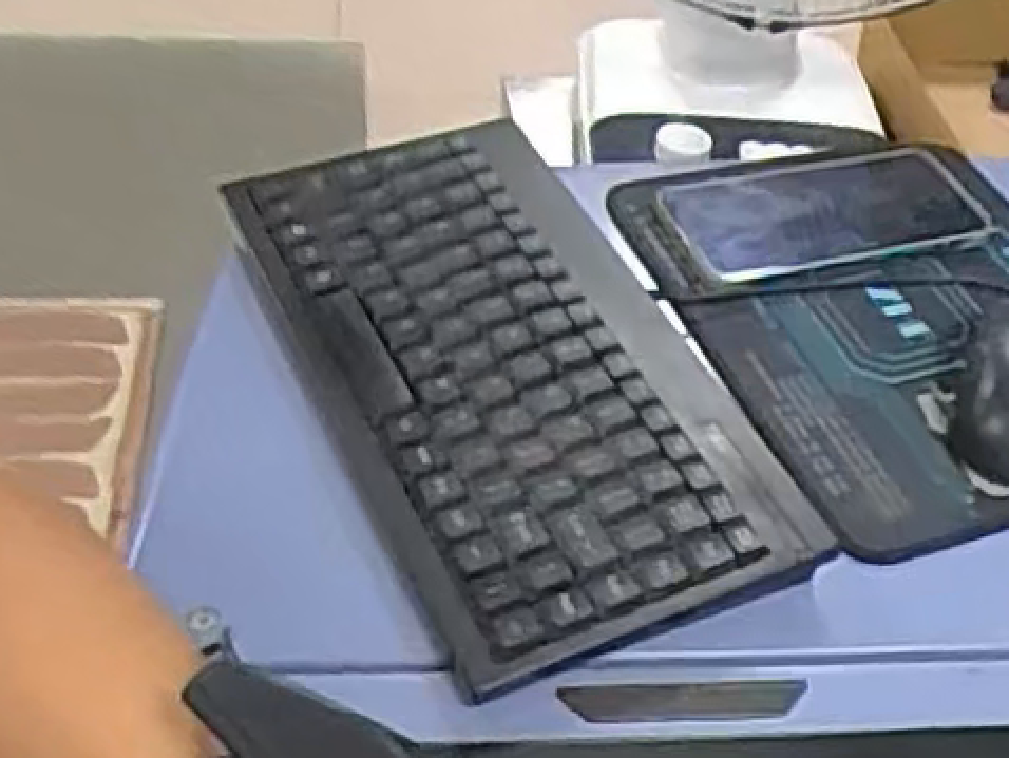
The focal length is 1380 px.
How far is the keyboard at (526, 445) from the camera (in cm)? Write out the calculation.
Edges: (401, 142), (654, 629)
Real span ≈ 22.9 cm
Span in the image = √((654 − 401)² + (629 − 142)²) = 549 px
Distance from the camera = focal length × real span / span in the image = 1380 × 22.9 / 549 = 57.6 cm
